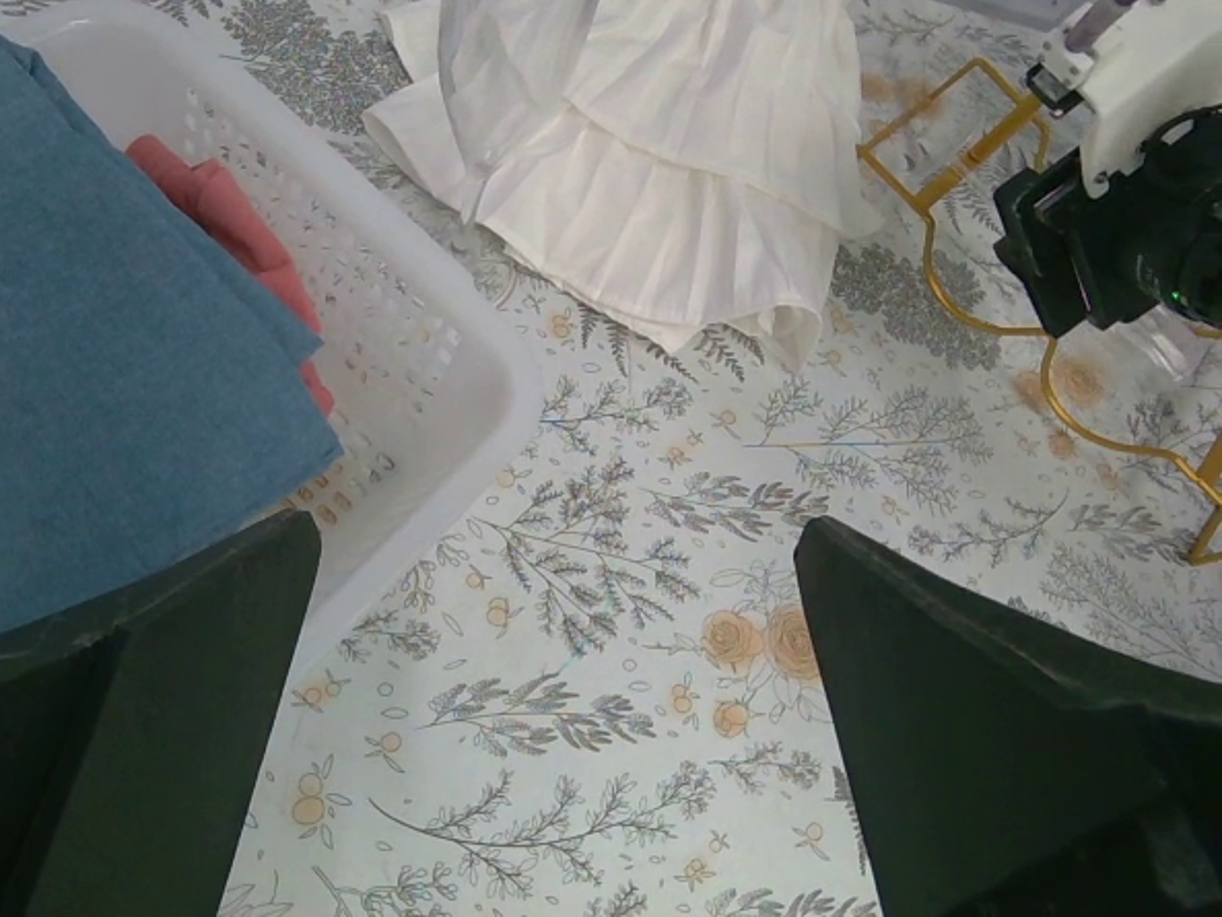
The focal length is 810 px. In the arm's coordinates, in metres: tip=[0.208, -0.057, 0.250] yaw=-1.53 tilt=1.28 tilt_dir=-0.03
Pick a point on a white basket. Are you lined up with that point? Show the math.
White basket: pixel (437, 371)
Where the gripper would land if lowered straight down: (423, 669)
Error right in the image ≈ -0.009 m
Error up in the image ≈ 0.115 m
Image right, in the arm's axes = (cos(yaw), sin(yaw)) = (cos(-1.53), sin(-1.53)) = (0.041, -0.999)
Image up, in the arm's axes = (-sin(yaw), cos(yaw)) = (0.999, 0.041)
Move = error right × image right + error up × image up = -0.009 × (0.041, -0.999) + 0.115 × (0.999, 0.041) = (0.115, 0.014) m
Target = tip + move = (0.208, -0.057) + (0.115, 0.014) = (0.323, -0.043) m
Distance to move = √(0.115² + 0.014²) = 0.116 m
Lined up (within 0.02 m)? 0.116 ≥ 0.02, so no
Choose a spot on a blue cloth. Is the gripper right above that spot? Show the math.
Blue cloth: pixel (69, 341)
Where the gripper would land if lowered straight down: (423, 669)
Error right in the image ≈ -0.141 m
Error up in the image ≈ 0.098 m
Image right, in the arm's axes = (cos(yaw), sin(yaw)) = (cos(-1.53), sin(-1.53)) = (0.041, -0.999)
Image up, in the arm's axes = (-sin(yaw), cos(yaw)) = (0.999, 0.041)
Move = error right × image right + error up × image up = -0.141 × (0.041, -0.999) + 0.098 × (0.999, 0.041) = (0.092, 0.145) m
Target = tip + move = (0.208, -0.057) + (0.092, 0.145) = (0.300, 0.088) m
Distance to move = √(0.092² + 0.145²) = 0.172 m
Lined up (within 0.02 m)? 0.172 ≥ 0.02, so no
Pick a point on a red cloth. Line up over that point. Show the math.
Red cloth: pixel (244, 238)
Where the gripper would land if lowered straight down: (423, 669)
Error right in the image ≈ -0.095 m
Error up in the image ≈ 0.168 m
Image right, in the arm's axes = (cos(yaw), sin(yaw)) = (cos(-1.53), sin(-1.53)) = (0.041, -0.999)
Image up, in the arm's axes = (-sin(yaw), cos(yaw)) = (0.999, 0.041)
Move = error right × image right + error up × image up = -0.095 × (0.041, -0.999) + 0.168 × (0.999, 0.041) = (0.164, 0.102) m
Target = tip + move = (0.208, -0.057) + (0.164, 0.102) = (0.372, 0.045) m
Distance to move = √(0.164² + 0.102²) = 0.193 m
Lined up to begin with (within 0.02 m)? 0.193 ≥ 0.02, so no
